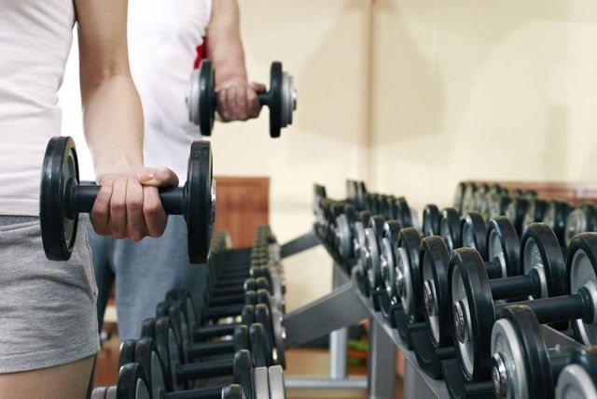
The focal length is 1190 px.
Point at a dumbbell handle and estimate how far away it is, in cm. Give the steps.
Position in the image: (91, 191)
Edges: (65, 198), (184, 201)
Span in the image = sqrt((184 - 65)**2 + (201 - 198)**2) = 119 px
Physical span ~ 15.5 cm
Distance from the camera = focal length * physical span / span in the image = 1190 * 15.5 / 119 = 155.0 cm
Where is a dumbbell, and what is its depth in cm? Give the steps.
Position in the image: (84, 196)
Edges: (39, 198), (215, 200)
Span in the image = sqrt((215 - 39)**2 + (200 - 198)**2) = 176 px
Physical span ~ 22.6 cm
Distance from the camera = focal length * physical span / span in the image = 1190 * 22.6 / 176 = 152.8 cm
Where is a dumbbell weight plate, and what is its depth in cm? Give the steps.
Position in the image: (56, 198)
Edges: (56, 260), (60, 137)
Span in the image = sqrt((60 - 56)**2 + (260 - 137)**2) = 123 px
Physical span ~ 15.4 cm
Distance from the camera = focal length * physical span / span in the image = 1190 * 15.4 / 123 = 149.0 cm
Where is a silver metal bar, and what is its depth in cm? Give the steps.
Position in the image: (339, 338)
Edges: (336, 264), (339, 378)
Span in the image = sqrt((339 - 336)**2 + (378 - 264)**2) = 114 px
Physical span ~ 40.0 cm
Distance from the camera = focal length * physical span / span in the image = 1190 * 40.0 / 114 = 417.5 cm
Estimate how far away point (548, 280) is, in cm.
173.0
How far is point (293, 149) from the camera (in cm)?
554.2
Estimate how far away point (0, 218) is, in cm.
156.3
